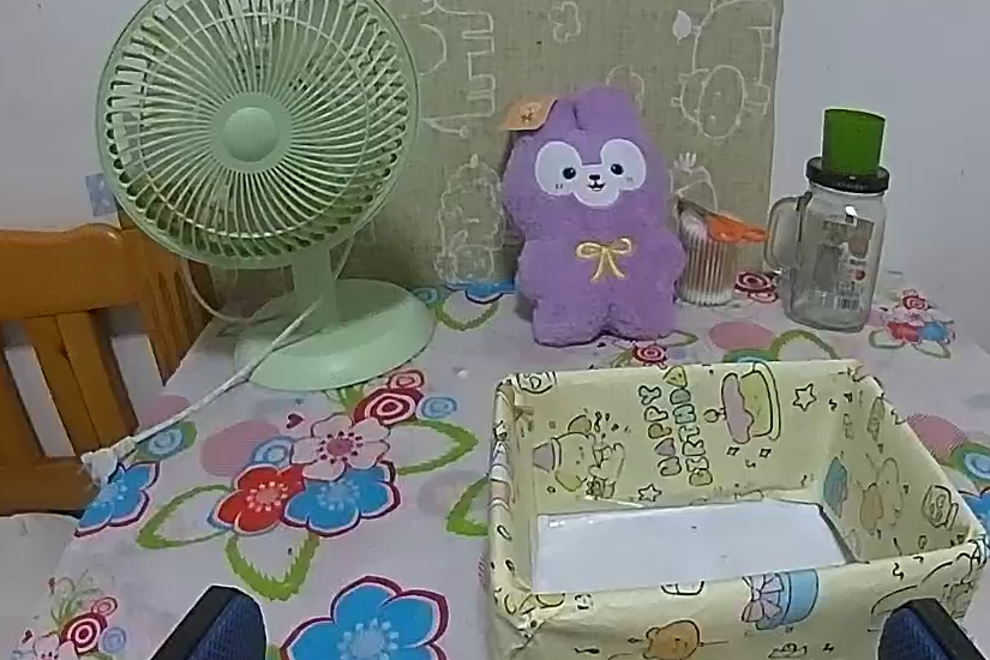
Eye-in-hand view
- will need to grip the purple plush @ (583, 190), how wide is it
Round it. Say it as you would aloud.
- Twelve centimetres
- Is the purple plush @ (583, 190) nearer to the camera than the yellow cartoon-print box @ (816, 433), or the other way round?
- The yellow cartoon-print box
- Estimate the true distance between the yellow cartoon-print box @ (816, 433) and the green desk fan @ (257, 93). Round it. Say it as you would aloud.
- Thirty-eight centimetres
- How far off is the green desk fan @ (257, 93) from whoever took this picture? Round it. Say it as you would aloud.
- Thirty-nine centimetres
